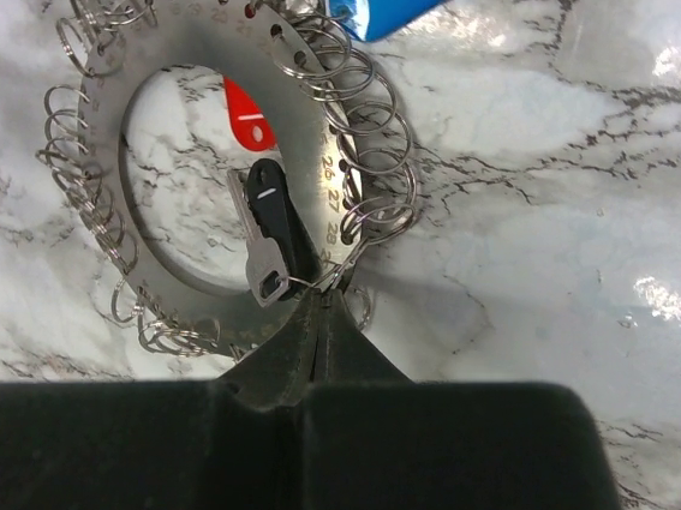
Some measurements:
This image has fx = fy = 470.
quick one: does the red tag have to move left or right to line up with the gripper? Right
Is the silver key situated farther than 0.014 m from the tips of the gripper's fingers, straight-line? Yes
With respect to the silver key, does the red tag appear down or up in the frame? Up
moving the gripper 0.1 m forward: do the fingertips end up short of the red tag? No
